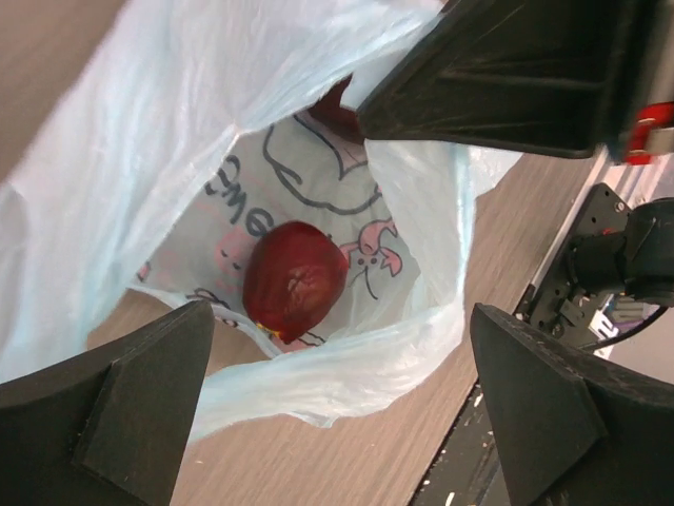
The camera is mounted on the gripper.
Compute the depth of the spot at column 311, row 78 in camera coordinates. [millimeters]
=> 156 millimeters
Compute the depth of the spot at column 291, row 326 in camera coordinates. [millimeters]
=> 328 millimeters
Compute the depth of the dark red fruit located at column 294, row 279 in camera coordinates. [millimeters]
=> 324 millimeters
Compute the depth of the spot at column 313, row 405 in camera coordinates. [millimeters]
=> 209 millimeters
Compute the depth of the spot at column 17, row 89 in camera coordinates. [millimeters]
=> 338 millimeters
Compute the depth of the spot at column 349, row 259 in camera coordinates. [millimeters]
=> 405 millimeters
